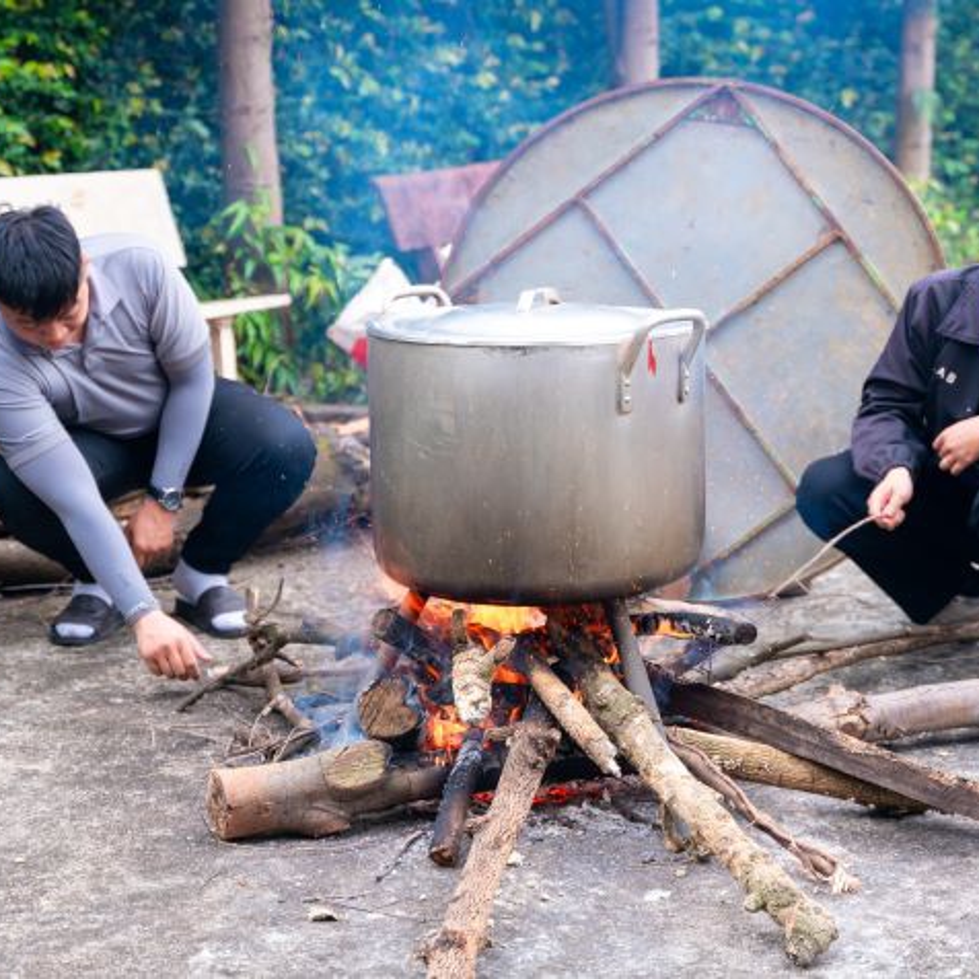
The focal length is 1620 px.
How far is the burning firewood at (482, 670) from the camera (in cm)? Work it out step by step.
Edges: (503, 635), (473, 729)
Physical span ≈ 20.6 cm
Span in the image = √((503 − 473)² + (729 − 635)²) = 99 px
Depth = focal length × physical span ÷ span in the image = 1620 × 20.6 ÷ 99 = 337.1 cm
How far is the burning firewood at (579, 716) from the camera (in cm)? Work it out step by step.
Edges: (528, 656), (619, 778)
Physical span ≈ 30.7 cm
Span in the image = √((619 − 528)² + (778 − 656)²) = 152 px
Depth = focal length × physical span ÷ span in the image = 1620 × 30.7 ÷ 152 = 327.2 cm
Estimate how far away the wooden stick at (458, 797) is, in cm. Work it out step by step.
Edges: (475, 727), (439, 866)
Physical span ≈ 28.7 cm
Span in the image = √((475 − 439)² + (866 − 727)²) = 144 px
Depth = focal length × physical span ÷ span in the image = 1620 × 28.7 ÷ 144 = 322.9 cm
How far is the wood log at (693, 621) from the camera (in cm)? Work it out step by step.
Edges: (629, 614), (757, 629)
Physical span ≈ 30.2 cm
Span in the image = √((757 − 629)² + (629 − 614)²) = 129 px
Depth = focal length × physical span ÷ span in the image = 1620 × 30.2 ÷ 129 = 379.3 cm
